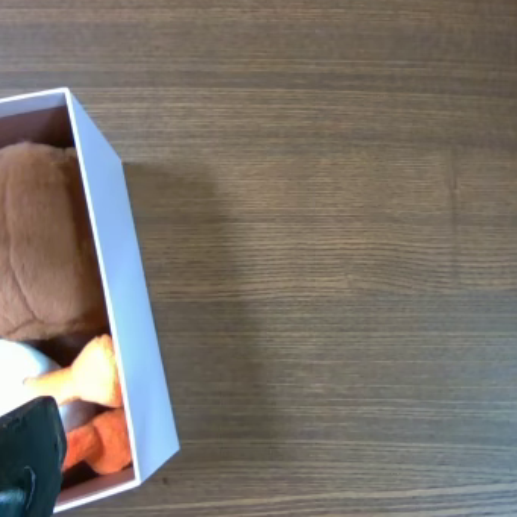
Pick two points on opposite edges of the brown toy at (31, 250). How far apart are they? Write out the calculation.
Physical size ≈ 9.8 cm
Edges: (15, 144), (45, 338)
Size in pixels = √((45 - 15)² + (338 - 144)²) = 196 px
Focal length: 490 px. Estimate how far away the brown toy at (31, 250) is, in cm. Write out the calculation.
Distance from the camera = focal length × physical size / size in pixels = 490 × 9.8 / 196 = 24.5 cm
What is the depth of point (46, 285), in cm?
23.5
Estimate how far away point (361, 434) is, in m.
0.299
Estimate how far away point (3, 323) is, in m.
0.237
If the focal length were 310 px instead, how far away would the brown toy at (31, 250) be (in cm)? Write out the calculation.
Distance from the camera = focal length × physical size / size in pixels = 310 × 9.8 / 196 = 15.5 cm
